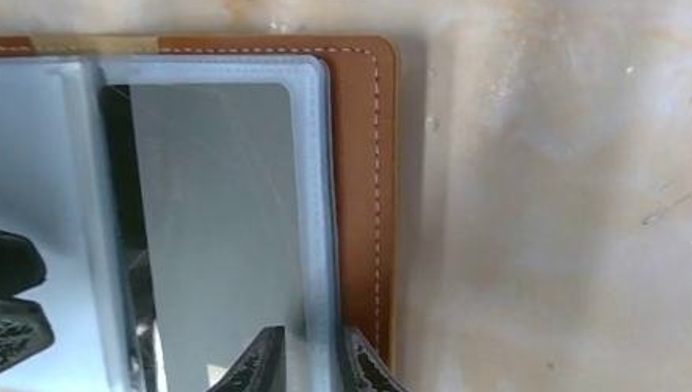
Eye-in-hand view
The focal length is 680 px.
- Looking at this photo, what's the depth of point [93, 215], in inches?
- 6.6 in
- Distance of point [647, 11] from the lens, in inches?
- 4.8 in
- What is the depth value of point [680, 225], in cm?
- 12.8 cm
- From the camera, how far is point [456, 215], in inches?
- 5.7 in
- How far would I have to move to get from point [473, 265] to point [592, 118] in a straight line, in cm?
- 3.8 cm
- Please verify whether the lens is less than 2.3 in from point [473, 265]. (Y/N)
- N
